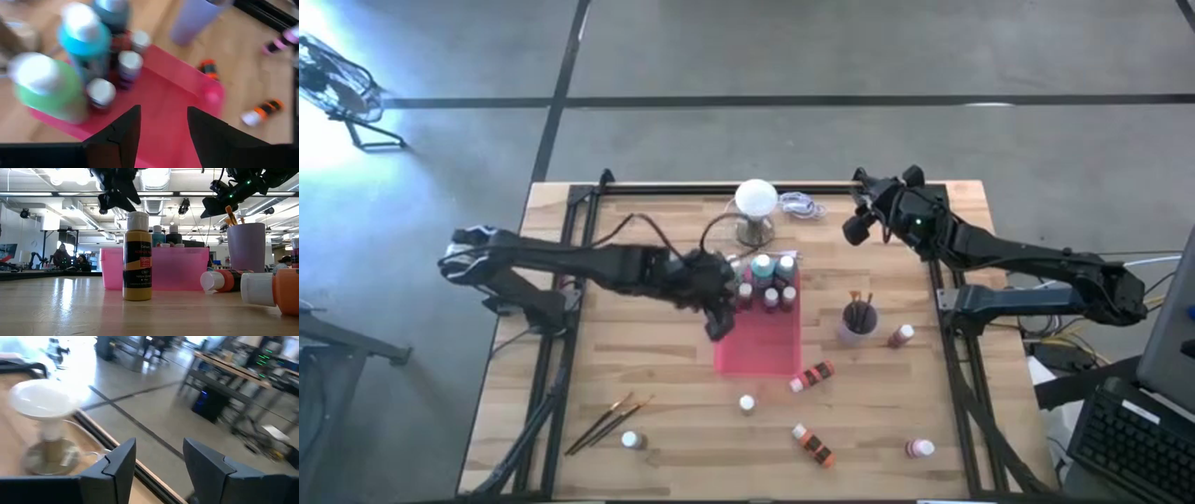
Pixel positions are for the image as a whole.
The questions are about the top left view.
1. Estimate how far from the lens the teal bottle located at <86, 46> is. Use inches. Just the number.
6.0
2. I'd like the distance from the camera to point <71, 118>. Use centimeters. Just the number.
18.8
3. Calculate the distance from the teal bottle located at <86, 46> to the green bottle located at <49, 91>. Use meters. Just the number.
0.056
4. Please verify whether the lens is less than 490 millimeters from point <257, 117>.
Yes.
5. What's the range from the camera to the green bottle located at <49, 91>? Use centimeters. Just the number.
12.2
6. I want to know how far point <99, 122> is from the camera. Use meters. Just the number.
0.263
